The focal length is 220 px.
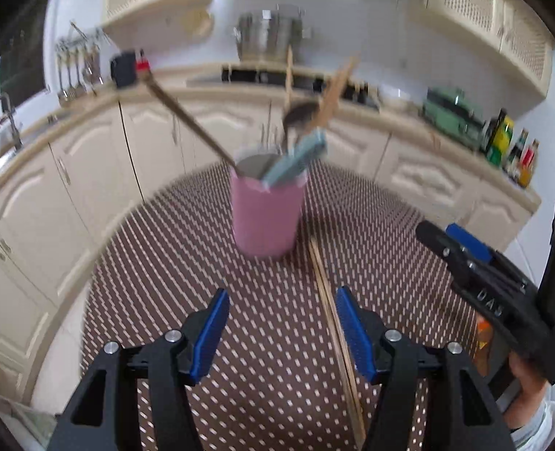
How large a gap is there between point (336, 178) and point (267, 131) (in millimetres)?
426

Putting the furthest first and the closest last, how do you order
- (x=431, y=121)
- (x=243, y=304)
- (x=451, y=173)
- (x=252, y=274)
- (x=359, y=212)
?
(x=431, y=121)
(x=451, y=173)
(x=359, y=212)
(x=252, y=274)
(x=243, y=304)

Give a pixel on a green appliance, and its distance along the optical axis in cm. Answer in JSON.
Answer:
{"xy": [452, 112], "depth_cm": 56.2}

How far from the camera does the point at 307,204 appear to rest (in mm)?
356

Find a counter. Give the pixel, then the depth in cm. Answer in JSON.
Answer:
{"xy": [407, 123], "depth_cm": 61.3}

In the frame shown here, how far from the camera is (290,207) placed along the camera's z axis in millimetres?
237

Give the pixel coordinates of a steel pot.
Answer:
(270,36)

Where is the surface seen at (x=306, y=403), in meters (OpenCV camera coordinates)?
(0.026, 0.164, 0.156)

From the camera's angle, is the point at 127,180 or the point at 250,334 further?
the point at 127,180

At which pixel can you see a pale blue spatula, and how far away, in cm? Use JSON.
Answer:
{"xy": [296, 161], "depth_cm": 17.4}

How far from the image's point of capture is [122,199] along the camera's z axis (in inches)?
41.71

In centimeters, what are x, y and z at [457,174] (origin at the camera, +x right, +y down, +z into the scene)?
(64.3, -19.3, 59.1)

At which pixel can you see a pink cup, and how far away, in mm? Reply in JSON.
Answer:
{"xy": [265, 218], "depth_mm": 233}

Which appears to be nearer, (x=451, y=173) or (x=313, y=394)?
(x=313, y=394)

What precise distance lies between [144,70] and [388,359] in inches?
71.11

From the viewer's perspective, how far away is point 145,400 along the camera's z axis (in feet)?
0.442

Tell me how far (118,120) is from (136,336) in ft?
3.724

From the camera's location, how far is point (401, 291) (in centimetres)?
25.3

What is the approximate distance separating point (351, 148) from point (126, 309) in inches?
29.13

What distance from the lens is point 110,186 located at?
3.079 feet

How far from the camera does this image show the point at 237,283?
9.59 inches

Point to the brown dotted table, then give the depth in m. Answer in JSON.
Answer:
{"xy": [170, 283], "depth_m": 0.232}

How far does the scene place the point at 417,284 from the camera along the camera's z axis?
26.3 centimetres
